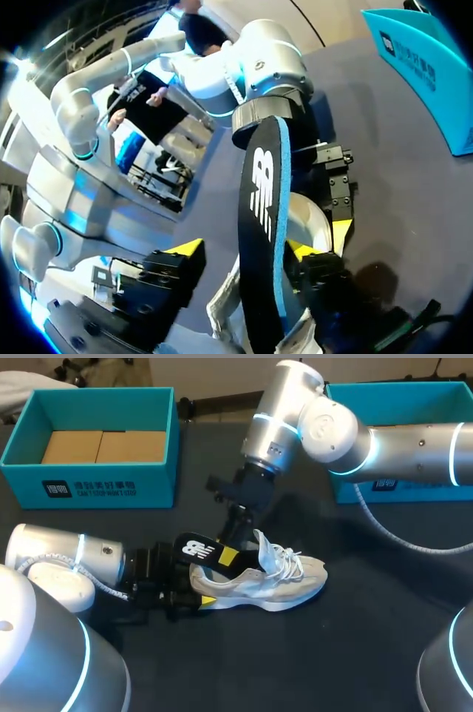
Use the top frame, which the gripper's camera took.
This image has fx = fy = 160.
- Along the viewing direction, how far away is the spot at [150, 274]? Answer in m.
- 0.063 m
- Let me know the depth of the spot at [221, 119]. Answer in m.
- 0.327 m
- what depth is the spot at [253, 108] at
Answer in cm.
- 12.1 cm
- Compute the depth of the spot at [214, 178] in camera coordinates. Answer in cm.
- 42.5 cm
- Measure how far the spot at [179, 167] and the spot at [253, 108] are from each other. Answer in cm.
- 233.7 cm
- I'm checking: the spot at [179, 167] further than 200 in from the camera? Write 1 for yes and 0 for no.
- 0
